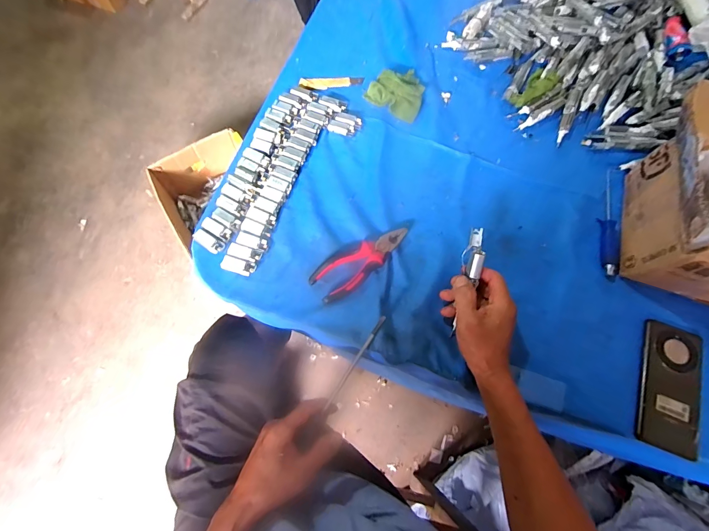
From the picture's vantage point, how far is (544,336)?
0.482 m

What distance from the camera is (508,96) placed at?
612 mm

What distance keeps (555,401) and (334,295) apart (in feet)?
1.054

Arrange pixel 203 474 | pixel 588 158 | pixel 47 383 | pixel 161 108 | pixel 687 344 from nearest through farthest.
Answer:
pixel 203 474 < pixel 687 344 < pixel 588 158 < pixel 47 383 < pixel 161 108

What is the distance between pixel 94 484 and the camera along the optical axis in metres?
0.937

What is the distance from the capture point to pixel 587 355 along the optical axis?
0.475 metres

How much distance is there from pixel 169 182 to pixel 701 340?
1.305 meters

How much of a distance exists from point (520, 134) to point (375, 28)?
1.154 ft

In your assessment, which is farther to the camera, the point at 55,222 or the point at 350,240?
the point at 55,222

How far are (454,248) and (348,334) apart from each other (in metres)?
0.203

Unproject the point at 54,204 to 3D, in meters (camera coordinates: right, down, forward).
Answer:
(-1.060, -0.216, 1.224)

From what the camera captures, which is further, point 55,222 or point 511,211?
point 55,222

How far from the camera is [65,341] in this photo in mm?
1062

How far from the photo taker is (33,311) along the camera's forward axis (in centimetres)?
106.4

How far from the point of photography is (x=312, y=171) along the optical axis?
55.1cm

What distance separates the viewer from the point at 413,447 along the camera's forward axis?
0.987m

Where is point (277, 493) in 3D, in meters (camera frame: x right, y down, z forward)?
(-0.086, 0.257, 0.389)

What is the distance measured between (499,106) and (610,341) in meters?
0.420

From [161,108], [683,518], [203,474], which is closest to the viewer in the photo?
[203,474]

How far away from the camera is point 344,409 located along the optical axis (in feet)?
3.358

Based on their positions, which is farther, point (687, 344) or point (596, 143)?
point (596, 143)

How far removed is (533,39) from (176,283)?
3.737 feet

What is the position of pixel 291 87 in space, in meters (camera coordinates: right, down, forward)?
(-0.110, -0.310, 0.603)
